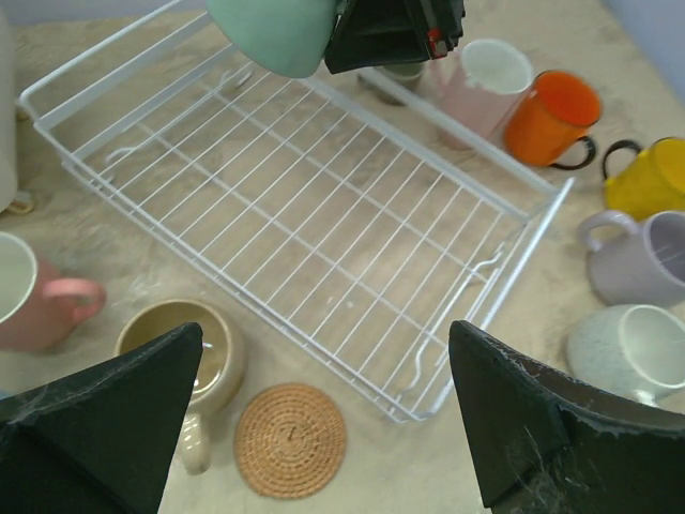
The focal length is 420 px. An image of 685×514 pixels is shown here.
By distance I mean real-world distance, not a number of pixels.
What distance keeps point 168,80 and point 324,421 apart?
1.477 feet

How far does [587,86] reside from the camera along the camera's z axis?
1.676 ft

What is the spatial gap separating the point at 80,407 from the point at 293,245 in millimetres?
380

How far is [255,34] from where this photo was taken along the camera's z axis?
27.0 cm

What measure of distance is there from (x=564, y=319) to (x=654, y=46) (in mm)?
572

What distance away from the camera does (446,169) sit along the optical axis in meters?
0.474

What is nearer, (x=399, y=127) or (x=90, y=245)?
(x=90, y=245)

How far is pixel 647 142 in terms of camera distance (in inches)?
23.94

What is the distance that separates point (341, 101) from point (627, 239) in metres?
0.359

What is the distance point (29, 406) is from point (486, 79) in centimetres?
54.4

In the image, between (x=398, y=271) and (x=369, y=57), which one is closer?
(x=369, y=57)

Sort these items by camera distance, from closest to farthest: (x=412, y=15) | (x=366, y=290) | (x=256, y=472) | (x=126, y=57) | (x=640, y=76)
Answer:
(x=412, y=15)
(x=256, y=472)
(x=366, y=290)
(x=126, y=57)
(x=640, y=76)

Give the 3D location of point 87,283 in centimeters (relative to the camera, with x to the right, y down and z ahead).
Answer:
(-20.4, 1.8, 32.3)

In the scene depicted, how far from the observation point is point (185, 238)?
44.1 cm

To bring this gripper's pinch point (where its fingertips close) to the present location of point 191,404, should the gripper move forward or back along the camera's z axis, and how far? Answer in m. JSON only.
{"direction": "forward", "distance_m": 0.158}

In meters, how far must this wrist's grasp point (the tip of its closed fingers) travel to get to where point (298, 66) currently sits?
0.223

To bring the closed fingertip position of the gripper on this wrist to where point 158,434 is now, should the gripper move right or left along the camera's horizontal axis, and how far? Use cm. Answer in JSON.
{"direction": "left", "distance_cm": 4.4}

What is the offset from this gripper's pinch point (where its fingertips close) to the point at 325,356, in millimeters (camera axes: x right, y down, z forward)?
(-14, 70, 265)

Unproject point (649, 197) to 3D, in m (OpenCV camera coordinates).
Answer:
(0.356, -0.075, 0.487)

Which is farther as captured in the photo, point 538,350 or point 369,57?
point 538,350

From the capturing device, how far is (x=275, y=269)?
0.443 meters

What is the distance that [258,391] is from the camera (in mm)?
392

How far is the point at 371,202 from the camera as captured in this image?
1.619 ft

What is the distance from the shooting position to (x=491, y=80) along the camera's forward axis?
1.652 ft

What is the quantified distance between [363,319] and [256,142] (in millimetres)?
249

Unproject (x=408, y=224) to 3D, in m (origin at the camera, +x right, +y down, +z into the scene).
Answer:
(0.071, -0.043, 0.489)

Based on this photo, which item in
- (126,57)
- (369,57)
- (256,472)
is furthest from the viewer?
(126,57)
